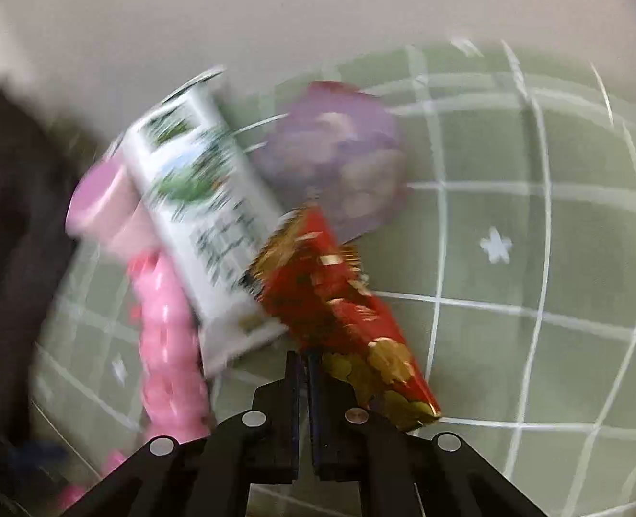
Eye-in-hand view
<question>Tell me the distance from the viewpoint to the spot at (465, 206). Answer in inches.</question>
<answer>Around 4 in.</answer>
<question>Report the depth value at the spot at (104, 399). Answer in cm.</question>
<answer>Estimated at 12 cm.</answer>
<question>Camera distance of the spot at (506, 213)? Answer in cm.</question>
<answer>Approximately 10 cm.</answer>
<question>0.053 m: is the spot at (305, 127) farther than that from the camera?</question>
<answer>Yes.</answer>
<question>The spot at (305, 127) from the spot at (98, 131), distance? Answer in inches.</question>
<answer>It's about 9 in.</answer>
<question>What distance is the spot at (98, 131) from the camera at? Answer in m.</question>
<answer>Maybe 0.22 m.</answer>
